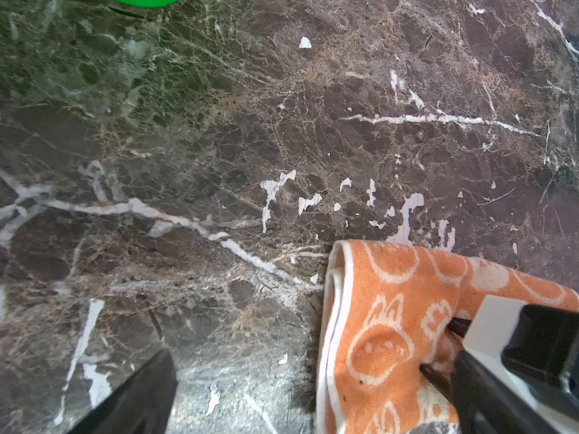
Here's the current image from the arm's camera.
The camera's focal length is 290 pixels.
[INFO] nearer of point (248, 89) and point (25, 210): Point (25, 210)
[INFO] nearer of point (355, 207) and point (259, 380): Point (259, 380)
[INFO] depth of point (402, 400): 21 cm
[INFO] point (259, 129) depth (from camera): 19 cm
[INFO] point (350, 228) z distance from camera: 22 cm
